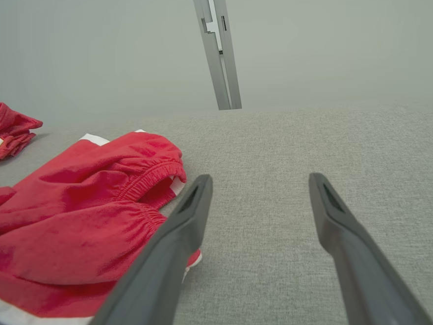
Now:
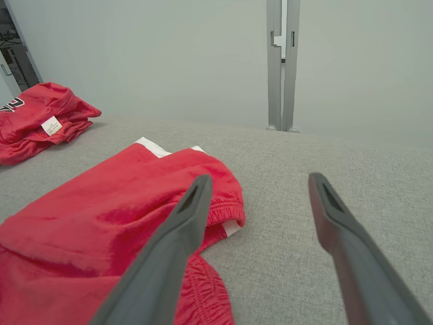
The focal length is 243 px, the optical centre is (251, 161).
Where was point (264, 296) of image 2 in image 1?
[212, 233]
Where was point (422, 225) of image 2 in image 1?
[341, 155]
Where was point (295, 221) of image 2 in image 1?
[237, 173]
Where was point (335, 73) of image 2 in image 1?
[269, 51]
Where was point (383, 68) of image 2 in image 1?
[310, 39]
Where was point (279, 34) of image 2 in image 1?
[210, 20]
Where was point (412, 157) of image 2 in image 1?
[336, 108]
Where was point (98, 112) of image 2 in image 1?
[39, 123]
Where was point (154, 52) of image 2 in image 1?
[89, 57]
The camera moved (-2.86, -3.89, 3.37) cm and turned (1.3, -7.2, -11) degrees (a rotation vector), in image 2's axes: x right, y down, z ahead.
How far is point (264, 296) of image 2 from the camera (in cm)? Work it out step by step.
Match in image 1: (212, 233)
Lens distortion: small
With the camera's turn undone = (212, 233) rotated by (-1.3, 7.2, 11) degrees = (229, 232)
Parallax in y = 232 − 296 = -64 px
Pixels from centre = 232 − 161 = 71 px
Depth = (focal length × move down − pixels from centre × move ahead) ÷ parallax = (243 × (-3.89) − 71 × 3.37) ÷ (-64) = (-945.27 − 239.27) ÷ (-64) = -1184.54 ÷ (-64) = 18.5 cm
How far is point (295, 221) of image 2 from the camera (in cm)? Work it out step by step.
Match in image 1: (237, 173)
Lens distortion: small
With the camera's turn undone = (237, 173) rotated by (-1.3, 7.2, 11) degrees = (265, 179)
Parallax in y = 179 − 221 = -42 px
Pixels from centre = 179 − 161 = 18 px
Depth = (focal length × move down − pixels from centre × move ahead) ÷ parallax = (243 × (-3.89) − 18 × 3.37) ÷ (-42) = (-945.27 − 60.66) ÷ (-42) = -1005.93 ÷ (-42) = 24.0 cm
